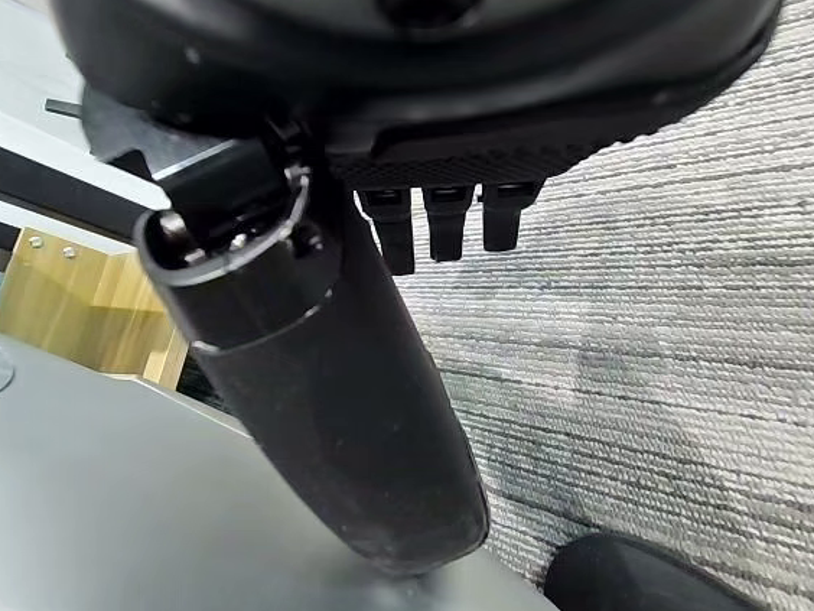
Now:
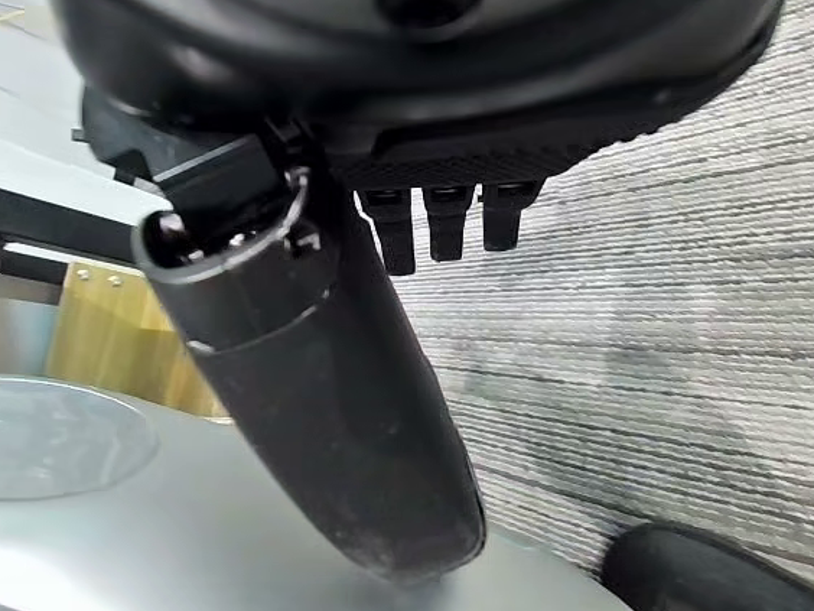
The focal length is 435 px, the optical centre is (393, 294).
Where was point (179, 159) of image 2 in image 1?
on the gripper
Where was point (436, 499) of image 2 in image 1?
on the gripper
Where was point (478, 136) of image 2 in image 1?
on the gripper
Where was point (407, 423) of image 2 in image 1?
on the gripper
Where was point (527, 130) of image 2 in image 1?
on the gripper
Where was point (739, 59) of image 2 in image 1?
on the gripper
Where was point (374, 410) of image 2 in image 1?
on the gripper
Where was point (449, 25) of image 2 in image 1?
on the gripper
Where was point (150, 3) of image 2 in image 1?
on the gripper
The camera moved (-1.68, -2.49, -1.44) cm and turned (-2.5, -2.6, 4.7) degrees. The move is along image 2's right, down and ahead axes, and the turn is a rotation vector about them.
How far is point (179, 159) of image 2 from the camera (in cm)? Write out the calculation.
Same point in image 1: it moves with the camera, so can't triangulate
Depth ≈ 5.5 cm
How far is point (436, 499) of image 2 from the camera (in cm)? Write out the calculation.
Same point in image 1: it moves with the camera, so can't triangulate
Depth ≈ 8.7 cm
